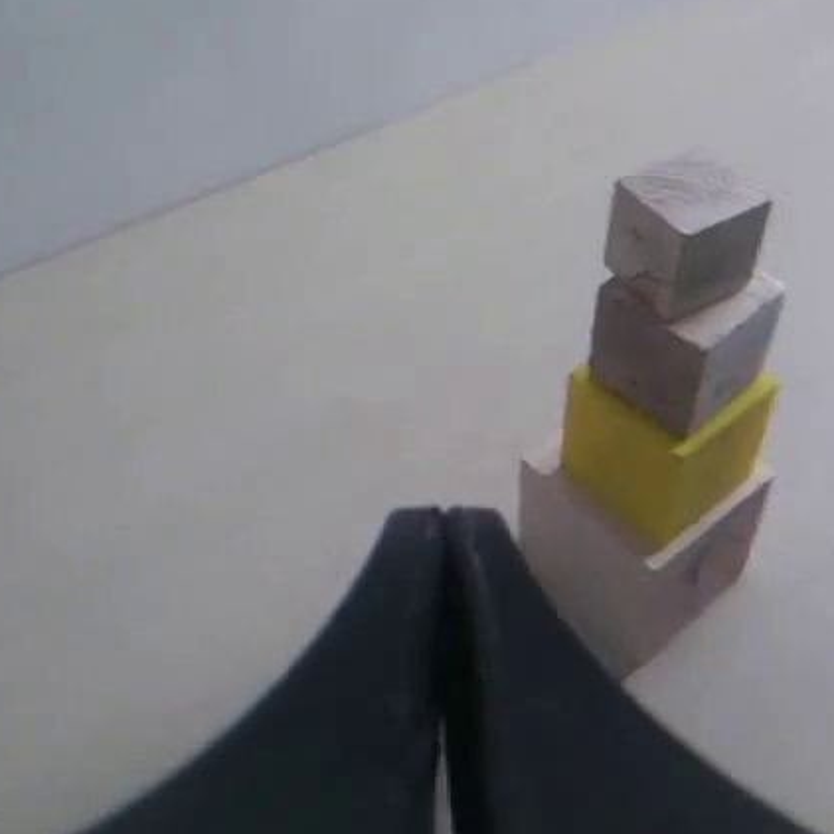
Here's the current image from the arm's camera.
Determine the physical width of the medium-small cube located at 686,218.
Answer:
approx. 6.0 centimeters
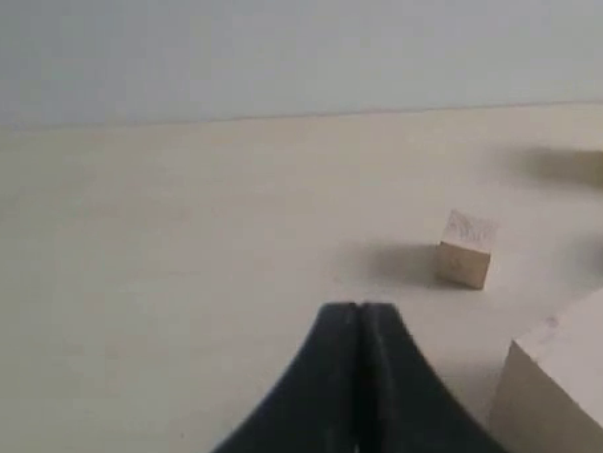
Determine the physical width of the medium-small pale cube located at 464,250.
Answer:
approx. 3.8 centimeters
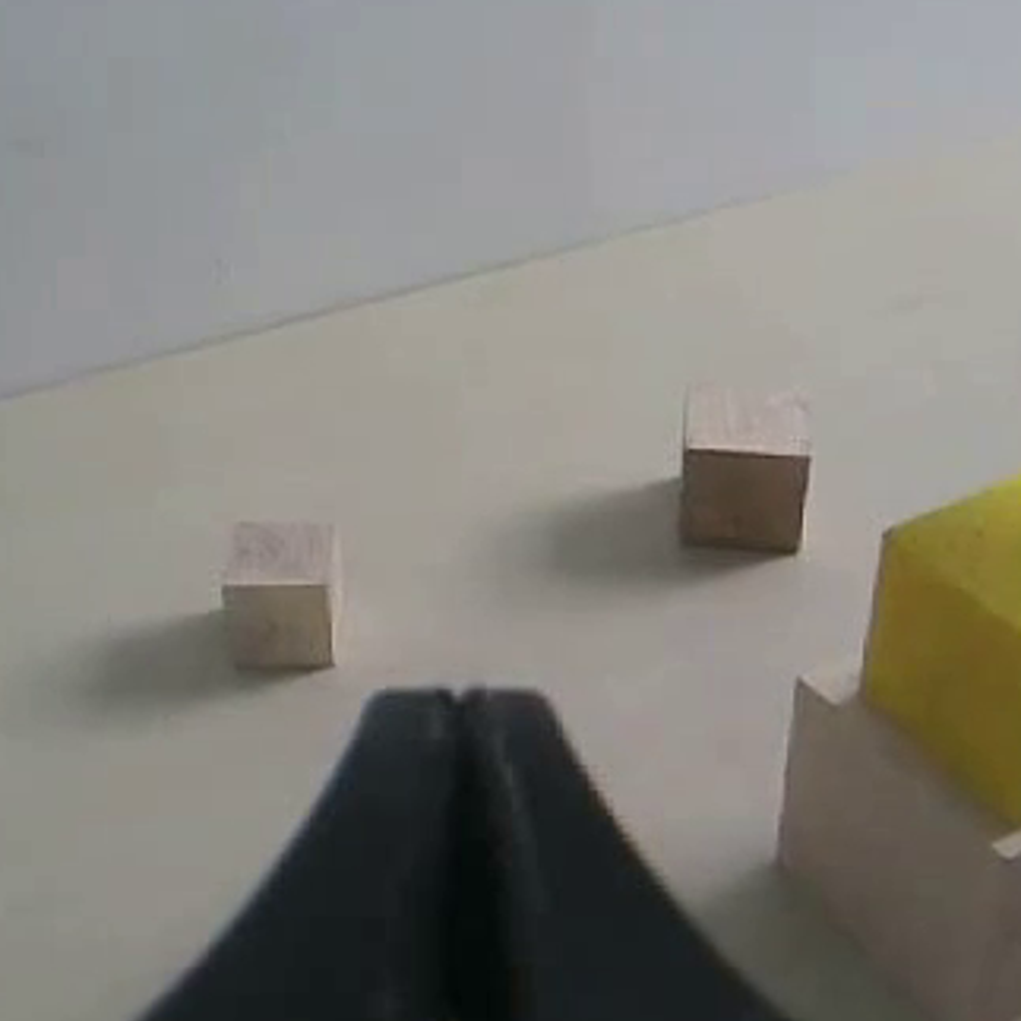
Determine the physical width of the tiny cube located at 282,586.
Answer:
approx. 4.3 centimeters
